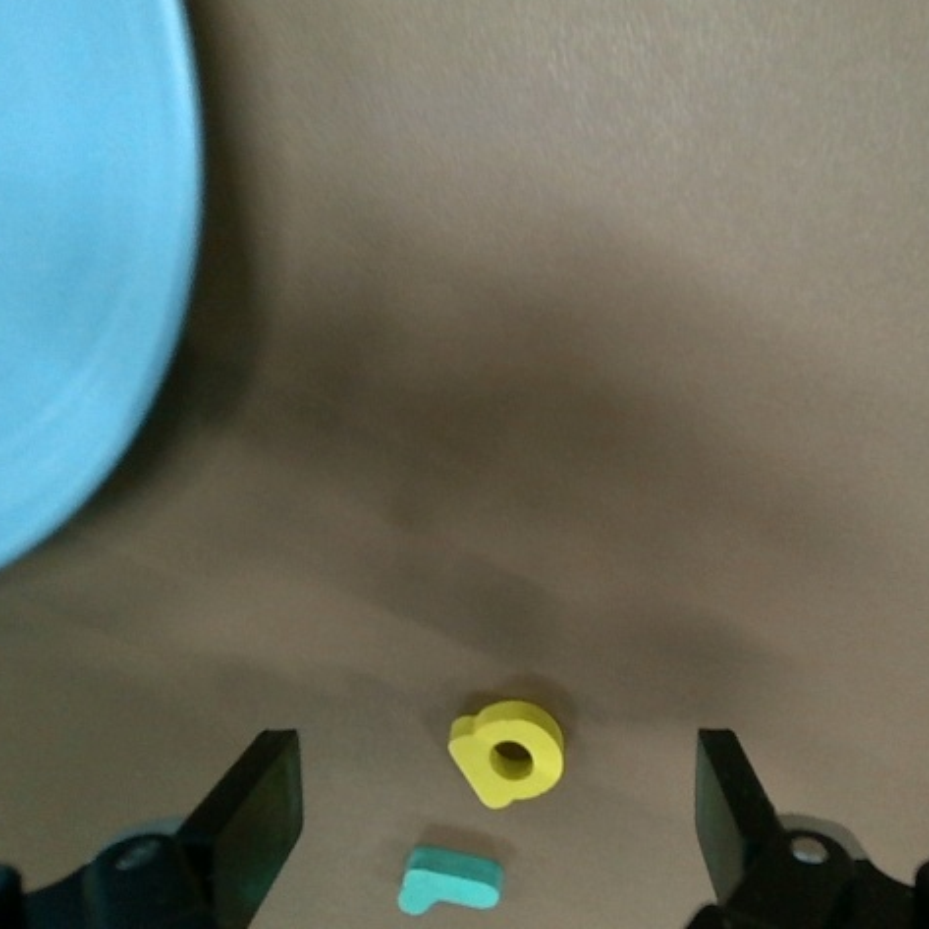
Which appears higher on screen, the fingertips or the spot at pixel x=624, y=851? the fingertips
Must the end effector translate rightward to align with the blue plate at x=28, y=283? no
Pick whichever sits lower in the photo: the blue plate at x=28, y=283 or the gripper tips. the gripper tips
